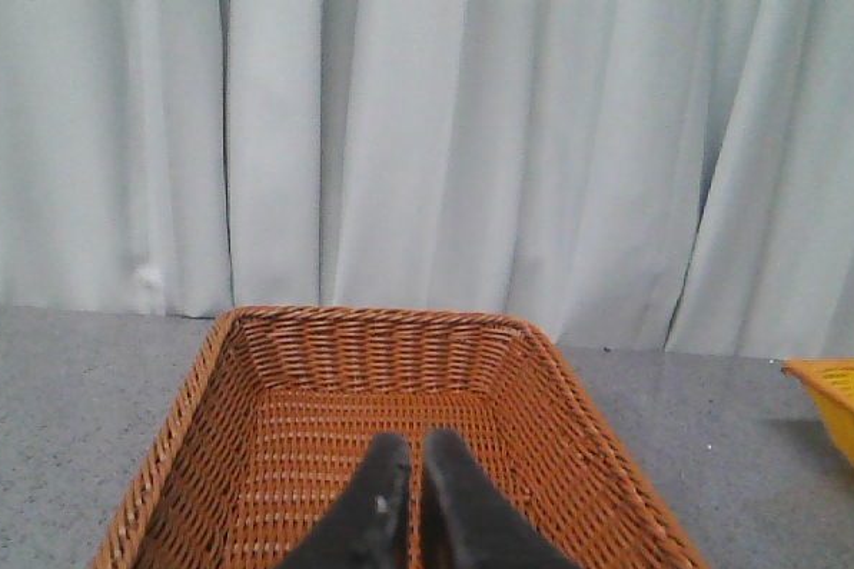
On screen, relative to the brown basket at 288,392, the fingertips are lower.
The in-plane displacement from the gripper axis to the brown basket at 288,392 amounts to 8.8 cm to the left and 16.4 cm down.
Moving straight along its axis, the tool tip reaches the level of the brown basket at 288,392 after 37.1 cm.
